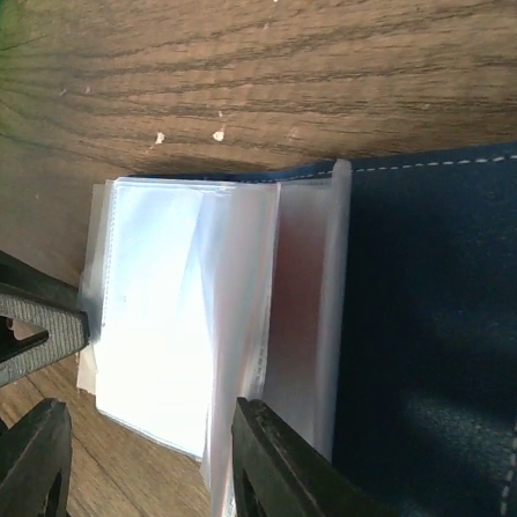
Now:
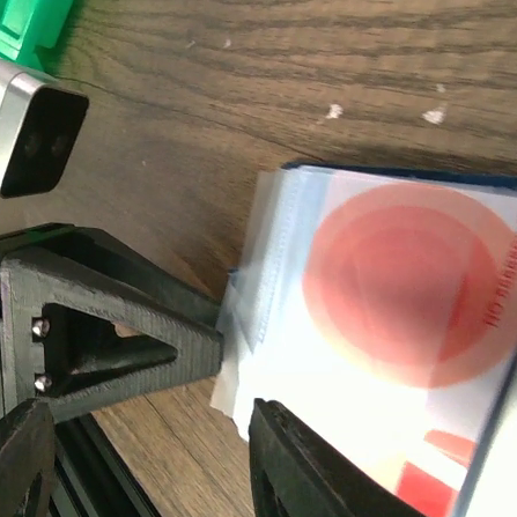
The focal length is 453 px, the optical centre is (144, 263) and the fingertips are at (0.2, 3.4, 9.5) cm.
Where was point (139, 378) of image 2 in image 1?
[19, 361]
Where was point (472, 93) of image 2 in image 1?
[238, 116]
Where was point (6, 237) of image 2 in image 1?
out of view
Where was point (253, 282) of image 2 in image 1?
[97, 275]
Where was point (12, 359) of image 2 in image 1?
out of view
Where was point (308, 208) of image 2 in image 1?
[125, 210]
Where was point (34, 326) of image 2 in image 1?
out of view
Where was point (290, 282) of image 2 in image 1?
[121, 270]
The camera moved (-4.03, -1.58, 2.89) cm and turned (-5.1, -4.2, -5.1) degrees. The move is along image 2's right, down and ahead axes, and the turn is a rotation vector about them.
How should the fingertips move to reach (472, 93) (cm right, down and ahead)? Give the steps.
In image 1: (238, 116)
Lens distortion: small
Corrected for the turn = (238, 116) rotated by (5.1, 4.2, 5.1) degrees = (292, 78)
Disparity in x = 292 - 472 = -180 px
Pixels from centre = 292 - 144 = 148 px
Depth = (focal length * move right - pixels from centre * move ahead) / disparity = (453 * (-4.03) - 148 * 2.89) / (-180) = (-1825.59 - 427.72) / (-180) = -2253.31 / (-180) = 12.5 cm
Right of the camera: about 9.2 cm
Down from the camera: about -4.8 cm
Offset = (right, down, depth) - fingertips = (9.2, -4.8, 12.5) - (0.2, 3.4, 9.5) = (9.0, -8.2, 3.0) cm
Between the fingers? no
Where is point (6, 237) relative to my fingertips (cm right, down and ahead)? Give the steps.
In image 1: out of view, so can't triangulate
Depth by eye: about 18.3 cm
Right of the camera = (x - centre x) * depth / focal length = (6 - 144) * 18.3 / 453 = -5.6 cm
Down from the camera = (y - centre y) * depth / focal length = (237 - 263) * 18.3 / 453 = -1.1 cm
Offset = (right, down, depth) - fingertips = (-5.6, -1.1, 18.3) - (0.2, 3.4, 9.5) = (-5.8, -4.5, 8.8) cm
Between the fingers? no
